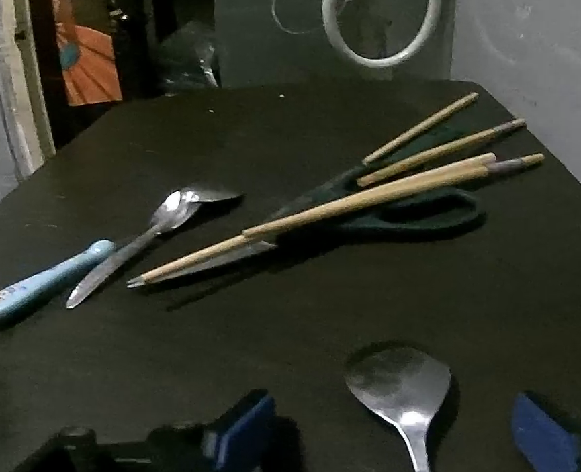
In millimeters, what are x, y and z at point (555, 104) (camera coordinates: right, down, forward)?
(209, -113, 355)

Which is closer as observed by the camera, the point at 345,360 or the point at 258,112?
the point at 345,360

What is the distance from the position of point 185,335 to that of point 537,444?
0.505 ft

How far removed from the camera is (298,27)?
44.82 inches

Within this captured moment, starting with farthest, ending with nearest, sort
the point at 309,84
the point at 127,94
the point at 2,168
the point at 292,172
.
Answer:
the point at 127,94 > the point at 2,168 > the point at 309,84 > the point at 292,172

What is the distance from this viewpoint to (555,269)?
0.222 m

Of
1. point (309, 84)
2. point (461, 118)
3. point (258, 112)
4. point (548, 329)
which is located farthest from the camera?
point (309, 84)

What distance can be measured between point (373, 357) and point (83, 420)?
0.119 m

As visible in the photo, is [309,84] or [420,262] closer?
[420,262]

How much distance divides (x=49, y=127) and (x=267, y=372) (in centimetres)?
102.8

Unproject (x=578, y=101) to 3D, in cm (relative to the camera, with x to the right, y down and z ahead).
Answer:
(20.4, -10.4, 31.1)

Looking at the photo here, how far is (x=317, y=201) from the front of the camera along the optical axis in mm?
294

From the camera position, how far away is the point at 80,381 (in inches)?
7.75

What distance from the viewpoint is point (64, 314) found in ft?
0.794

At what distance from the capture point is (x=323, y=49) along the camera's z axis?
114.3 cm

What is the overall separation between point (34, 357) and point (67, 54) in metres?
1.767

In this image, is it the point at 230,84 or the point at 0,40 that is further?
the point at 230,84

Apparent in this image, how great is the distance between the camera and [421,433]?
145mm

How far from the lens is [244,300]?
23.2 cm

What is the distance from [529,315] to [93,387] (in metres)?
0.190

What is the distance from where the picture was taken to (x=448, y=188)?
29.4 cm

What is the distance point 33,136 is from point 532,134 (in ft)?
3.193

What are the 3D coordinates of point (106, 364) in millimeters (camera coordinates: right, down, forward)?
(-83, 54, 204)
